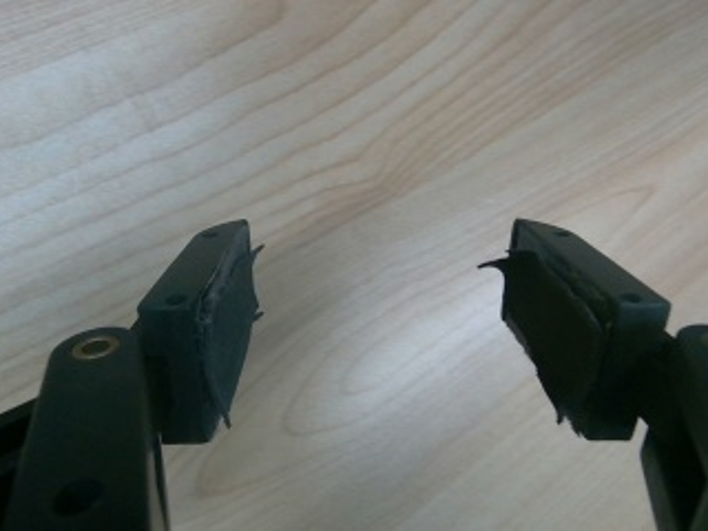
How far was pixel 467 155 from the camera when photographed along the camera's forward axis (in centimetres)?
17.7

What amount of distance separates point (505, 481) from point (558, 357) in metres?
0.10

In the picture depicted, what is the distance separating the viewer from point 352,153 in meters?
0.16

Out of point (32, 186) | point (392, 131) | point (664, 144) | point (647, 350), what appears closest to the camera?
point (647, 350)

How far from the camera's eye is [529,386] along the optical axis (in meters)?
0.17

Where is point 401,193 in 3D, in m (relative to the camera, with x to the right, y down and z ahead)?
(0.016, -0.025, 0.168)

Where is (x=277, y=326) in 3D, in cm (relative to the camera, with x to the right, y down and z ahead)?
(-2.4, 1.9, 15.0)

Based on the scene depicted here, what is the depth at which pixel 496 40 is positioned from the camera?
187mm

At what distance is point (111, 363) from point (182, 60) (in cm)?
11.7

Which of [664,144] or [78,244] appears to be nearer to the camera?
[78,244]

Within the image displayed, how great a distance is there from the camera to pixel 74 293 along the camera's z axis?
135mm

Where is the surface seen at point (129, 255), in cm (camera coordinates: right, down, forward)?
(-6.6, -0.3, 14.1)

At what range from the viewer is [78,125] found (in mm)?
141

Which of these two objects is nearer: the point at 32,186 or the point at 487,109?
the point at 32,186

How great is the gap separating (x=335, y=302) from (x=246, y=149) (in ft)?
0.19

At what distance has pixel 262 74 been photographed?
0.520 feet

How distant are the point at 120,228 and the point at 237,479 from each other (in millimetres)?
82

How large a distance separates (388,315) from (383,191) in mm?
42

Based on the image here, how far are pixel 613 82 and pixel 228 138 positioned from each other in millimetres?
160

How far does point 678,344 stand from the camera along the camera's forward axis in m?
0.07

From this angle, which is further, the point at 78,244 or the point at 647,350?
the point at 78,244

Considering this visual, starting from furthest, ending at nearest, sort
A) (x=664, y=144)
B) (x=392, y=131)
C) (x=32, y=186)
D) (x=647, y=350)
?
(x=664, y=144)
(x=392, y=131)
(x=32, y=186)
(x=647, y=350)

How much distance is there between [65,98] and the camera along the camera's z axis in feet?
0.46
